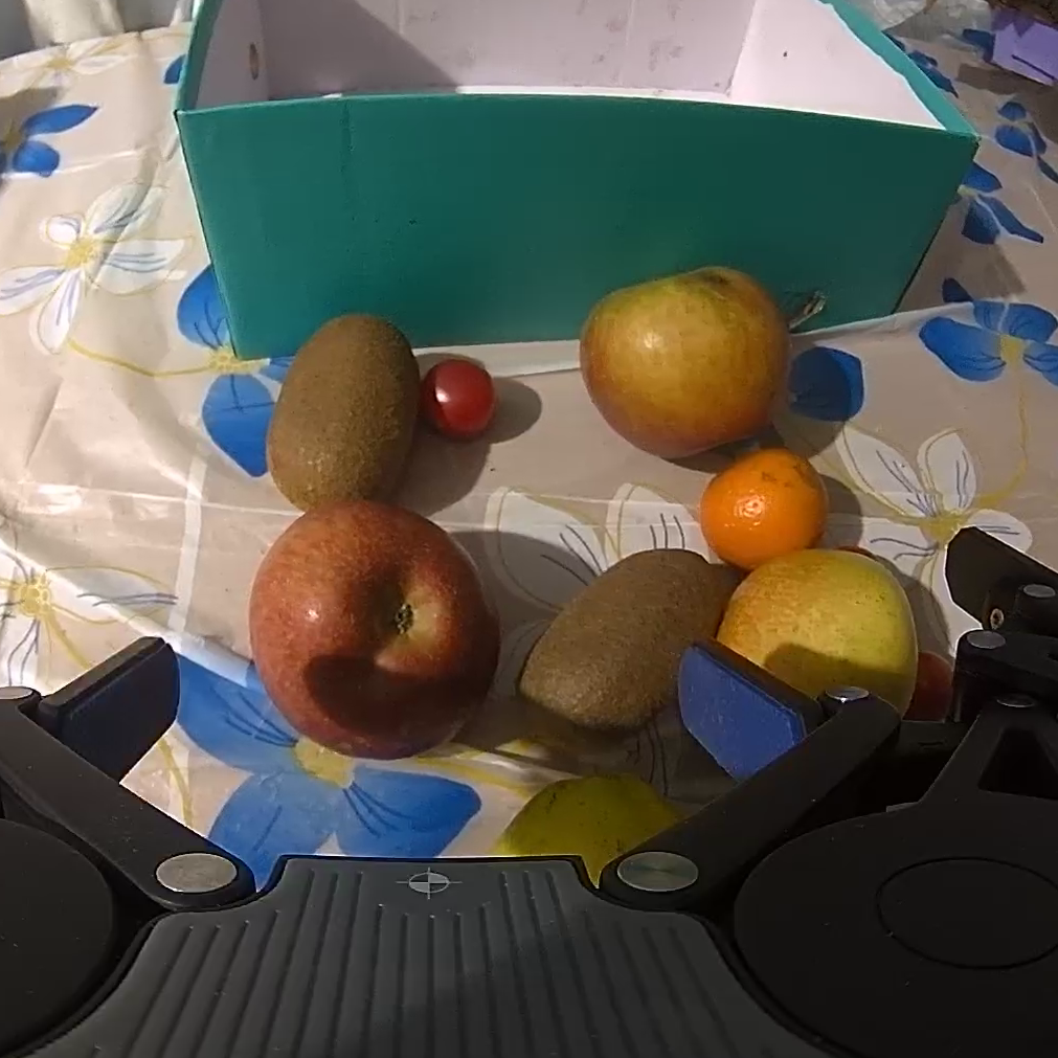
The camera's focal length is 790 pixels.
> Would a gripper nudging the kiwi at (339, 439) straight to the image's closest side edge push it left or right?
left
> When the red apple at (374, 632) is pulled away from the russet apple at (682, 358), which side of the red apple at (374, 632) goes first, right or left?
left
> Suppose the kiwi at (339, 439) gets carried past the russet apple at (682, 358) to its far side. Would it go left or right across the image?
right
